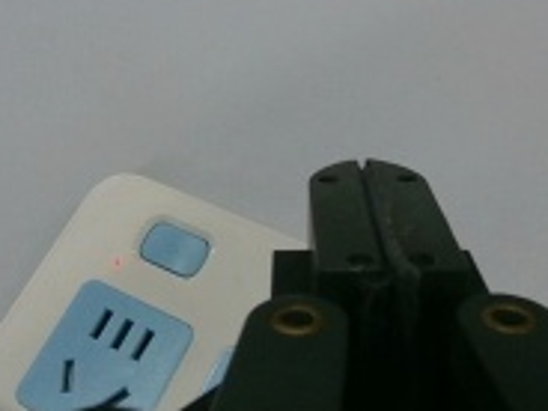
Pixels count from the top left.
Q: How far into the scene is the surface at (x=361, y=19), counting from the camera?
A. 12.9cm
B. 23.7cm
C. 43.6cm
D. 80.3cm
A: B. 23.7cm
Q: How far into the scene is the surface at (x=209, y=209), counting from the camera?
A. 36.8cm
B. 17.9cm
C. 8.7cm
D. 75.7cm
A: B. 17.9cm
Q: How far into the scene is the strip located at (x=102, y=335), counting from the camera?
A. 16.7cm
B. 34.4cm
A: A. 16.7cm
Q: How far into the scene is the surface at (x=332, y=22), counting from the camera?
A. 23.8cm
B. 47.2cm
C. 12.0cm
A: A. 23.8cm
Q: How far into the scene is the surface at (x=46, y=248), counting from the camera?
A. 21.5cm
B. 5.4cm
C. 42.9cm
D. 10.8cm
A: A. 21.5cm
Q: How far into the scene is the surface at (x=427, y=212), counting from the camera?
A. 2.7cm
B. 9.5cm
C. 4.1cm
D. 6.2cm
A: B. 9.5cm
